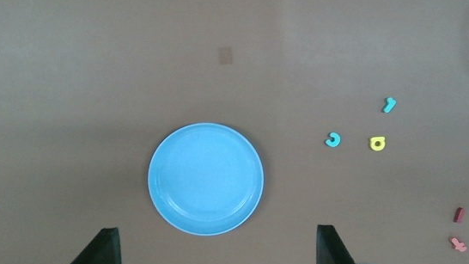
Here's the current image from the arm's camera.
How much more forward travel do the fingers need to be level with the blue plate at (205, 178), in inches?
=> 16.5
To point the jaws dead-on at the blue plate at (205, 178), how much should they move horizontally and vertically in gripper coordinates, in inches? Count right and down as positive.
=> (-2.1, 3.9)
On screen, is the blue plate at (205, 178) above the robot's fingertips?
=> yes
